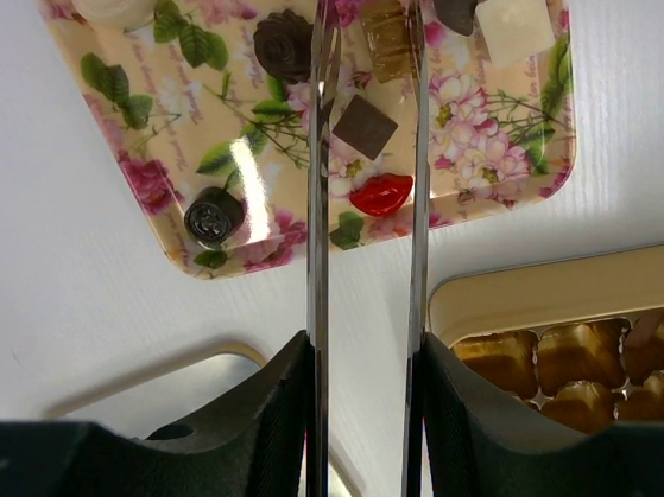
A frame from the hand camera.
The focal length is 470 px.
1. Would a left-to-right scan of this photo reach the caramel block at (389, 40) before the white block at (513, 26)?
Yes.
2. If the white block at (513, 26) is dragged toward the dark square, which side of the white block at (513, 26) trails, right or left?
Right.
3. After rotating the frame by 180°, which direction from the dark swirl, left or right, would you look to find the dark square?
Left.
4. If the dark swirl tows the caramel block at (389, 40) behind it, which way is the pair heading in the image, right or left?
Left.
